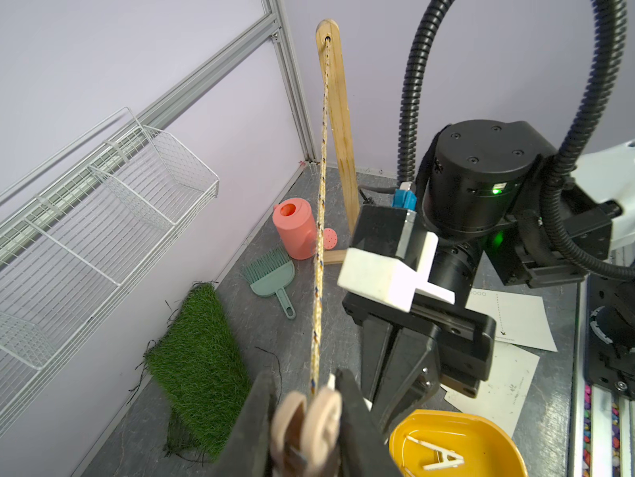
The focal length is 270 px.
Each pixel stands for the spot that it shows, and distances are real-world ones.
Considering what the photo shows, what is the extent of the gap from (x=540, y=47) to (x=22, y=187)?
852 millimetres

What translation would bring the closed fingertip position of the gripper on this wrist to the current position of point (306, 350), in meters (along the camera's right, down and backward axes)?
(-0.019, 0.166, -0.459)

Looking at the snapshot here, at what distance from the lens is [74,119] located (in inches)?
14.76

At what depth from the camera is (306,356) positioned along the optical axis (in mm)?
548

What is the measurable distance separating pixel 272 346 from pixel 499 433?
0.392 meters

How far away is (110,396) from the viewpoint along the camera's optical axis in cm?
54.5

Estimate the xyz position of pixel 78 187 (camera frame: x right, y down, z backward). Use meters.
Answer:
(-0.381, -0.076, -0.398)

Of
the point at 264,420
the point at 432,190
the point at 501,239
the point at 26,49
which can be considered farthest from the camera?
the point at 26,49

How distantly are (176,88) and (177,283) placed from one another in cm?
39.3

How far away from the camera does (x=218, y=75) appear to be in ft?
1.791

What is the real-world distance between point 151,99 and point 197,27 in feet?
0.535

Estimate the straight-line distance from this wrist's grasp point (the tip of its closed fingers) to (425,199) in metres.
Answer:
0.154

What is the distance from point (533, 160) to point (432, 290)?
9.3cm

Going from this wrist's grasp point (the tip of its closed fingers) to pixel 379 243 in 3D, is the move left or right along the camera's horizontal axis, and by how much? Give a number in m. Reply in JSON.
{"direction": "right", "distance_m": 0.037}

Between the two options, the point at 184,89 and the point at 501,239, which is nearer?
the point at 501,239

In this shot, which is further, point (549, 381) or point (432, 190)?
point (549, 381)

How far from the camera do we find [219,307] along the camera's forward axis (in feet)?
2.012

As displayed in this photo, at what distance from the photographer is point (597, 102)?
140 mm

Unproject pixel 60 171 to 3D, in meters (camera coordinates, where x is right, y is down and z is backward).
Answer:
(-0.390, -0.095, -0.376)

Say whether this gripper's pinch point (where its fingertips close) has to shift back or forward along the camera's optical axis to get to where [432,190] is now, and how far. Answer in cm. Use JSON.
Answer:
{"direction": "forward", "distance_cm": 9.3}

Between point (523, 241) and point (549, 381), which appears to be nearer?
point (523, 241)

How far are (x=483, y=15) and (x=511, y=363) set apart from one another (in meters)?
0.567

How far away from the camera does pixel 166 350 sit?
0.571m

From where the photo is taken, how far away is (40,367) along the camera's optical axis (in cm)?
30.4

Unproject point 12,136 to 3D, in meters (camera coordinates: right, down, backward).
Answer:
(-0.408, -0.128, -0.327)

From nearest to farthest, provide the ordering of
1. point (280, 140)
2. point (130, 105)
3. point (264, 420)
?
point (264, 420) < point (130, 105) < point (280, 140)

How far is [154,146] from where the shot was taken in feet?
1.568
